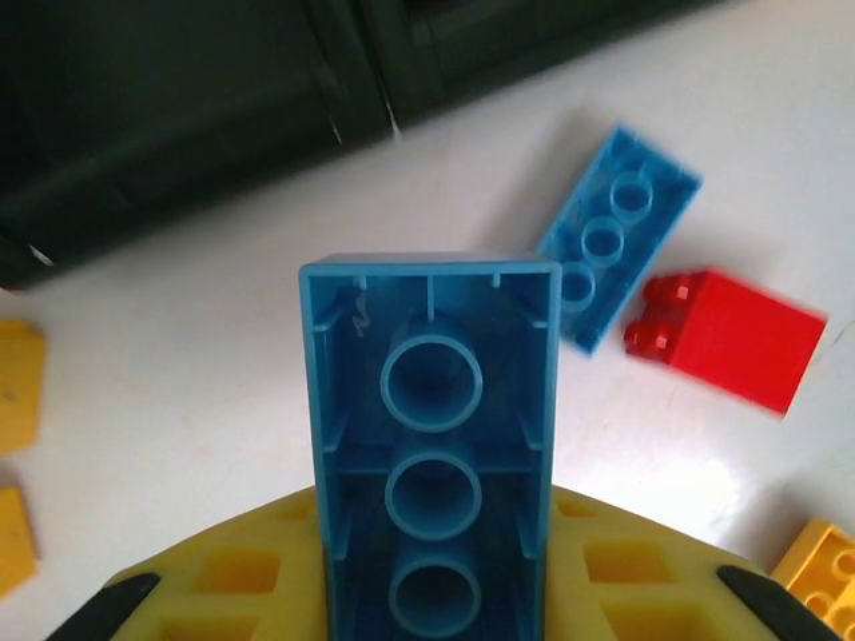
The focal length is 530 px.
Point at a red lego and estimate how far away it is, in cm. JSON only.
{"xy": [746, 341], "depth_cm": 14.9}
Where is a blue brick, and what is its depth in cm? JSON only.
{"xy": [422, 580], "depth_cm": 8.3}
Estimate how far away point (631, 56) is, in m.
0.18
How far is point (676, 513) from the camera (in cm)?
18.3
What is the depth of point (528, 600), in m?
0.07
